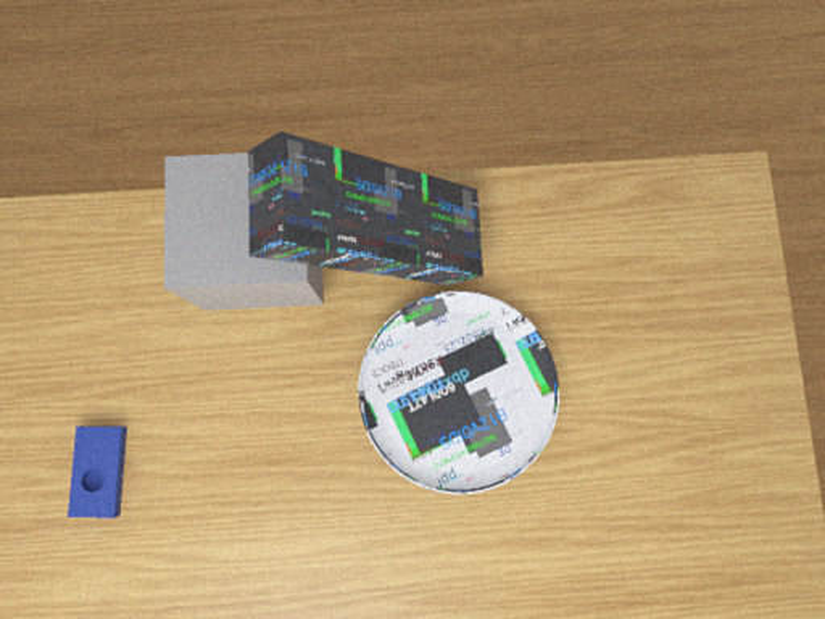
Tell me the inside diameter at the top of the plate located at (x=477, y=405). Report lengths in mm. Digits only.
144
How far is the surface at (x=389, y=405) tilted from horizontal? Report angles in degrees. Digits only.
0
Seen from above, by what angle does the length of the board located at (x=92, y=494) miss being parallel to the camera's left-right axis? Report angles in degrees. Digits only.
89
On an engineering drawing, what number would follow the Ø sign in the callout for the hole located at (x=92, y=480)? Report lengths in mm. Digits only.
16
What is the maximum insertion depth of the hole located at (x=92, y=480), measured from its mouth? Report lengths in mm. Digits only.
8
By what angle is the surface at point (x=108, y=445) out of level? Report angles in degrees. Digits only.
0
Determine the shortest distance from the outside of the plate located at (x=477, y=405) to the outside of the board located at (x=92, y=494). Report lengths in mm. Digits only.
171
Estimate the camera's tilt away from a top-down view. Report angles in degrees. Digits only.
9
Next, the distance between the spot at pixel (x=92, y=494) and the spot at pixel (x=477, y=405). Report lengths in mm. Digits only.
281
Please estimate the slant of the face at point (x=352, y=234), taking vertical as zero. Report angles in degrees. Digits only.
47
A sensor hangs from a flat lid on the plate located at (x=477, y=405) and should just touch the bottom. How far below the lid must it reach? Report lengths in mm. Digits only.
10
